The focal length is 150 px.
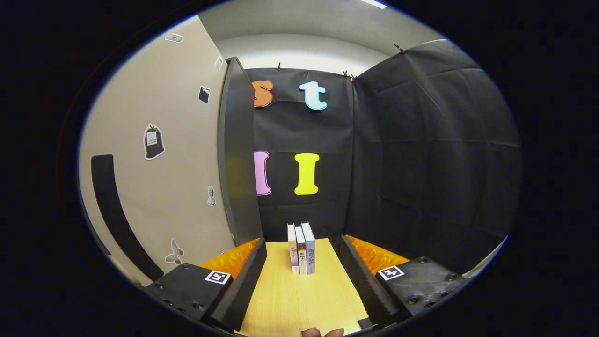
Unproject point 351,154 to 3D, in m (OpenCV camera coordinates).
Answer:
(0.357, -0.142, 1.020)

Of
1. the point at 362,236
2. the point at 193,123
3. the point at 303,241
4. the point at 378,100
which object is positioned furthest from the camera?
the point at 362,236

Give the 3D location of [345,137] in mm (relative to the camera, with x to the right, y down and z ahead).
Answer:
(307, -272, 999)

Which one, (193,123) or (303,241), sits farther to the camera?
(303,241)

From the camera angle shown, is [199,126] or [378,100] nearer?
[199,126]

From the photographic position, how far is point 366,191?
0.89 meters

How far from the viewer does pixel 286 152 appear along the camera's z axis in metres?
0.94

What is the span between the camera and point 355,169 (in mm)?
1005

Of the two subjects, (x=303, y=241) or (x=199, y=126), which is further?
(x=303, y=241)

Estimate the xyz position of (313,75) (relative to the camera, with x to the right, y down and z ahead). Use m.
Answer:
(0.093, -0.813, 0.908)

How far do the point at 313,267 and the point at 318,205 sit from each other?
0.55 meters

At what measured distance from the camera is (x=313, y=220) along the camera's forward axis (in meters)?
1.03

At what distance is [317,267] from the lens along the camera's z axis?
1.818 ft

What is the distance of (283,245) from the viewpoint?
0.76 meters

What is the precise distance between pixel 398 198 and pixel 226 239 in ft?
2.45

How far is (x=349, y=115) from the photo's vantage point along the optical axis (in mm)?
990

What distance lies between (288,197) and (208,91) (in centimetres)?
83.8

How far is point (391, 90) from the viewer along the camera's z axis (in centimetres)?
60.7

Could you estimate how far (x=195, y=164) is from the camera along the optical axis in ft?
0.80

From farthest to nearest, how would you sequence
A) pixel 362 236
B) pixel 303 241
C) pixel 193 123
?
1. pixel 362 236
2. pixel 303 241
3. pixel 193 123

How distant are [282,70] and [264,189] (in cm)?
97.1

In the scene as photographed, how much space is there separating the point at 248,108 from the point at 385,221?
3.006 ft

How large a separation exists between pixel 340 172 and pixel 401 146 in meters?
0.48
